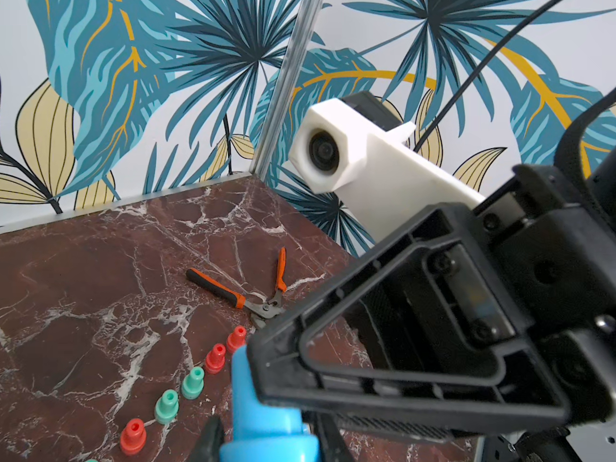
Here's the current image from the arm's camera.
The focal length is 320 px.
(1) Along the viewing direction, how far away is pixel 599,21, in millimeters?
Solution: Pixel 599,21 sits about 542 millimeters away.
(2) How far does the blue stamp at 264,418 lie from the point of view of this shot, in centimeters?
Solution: Approximately 7.4 centimeters.
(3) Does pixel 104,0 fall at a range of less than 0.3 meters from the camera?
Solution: No.
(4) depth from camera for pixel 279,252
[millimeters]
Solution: Looks like 653 millimeters.
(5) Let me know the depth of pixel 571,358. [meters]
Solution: Roughly 0.091 meters.
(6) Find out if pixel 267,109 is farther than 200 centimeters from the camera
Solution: No.
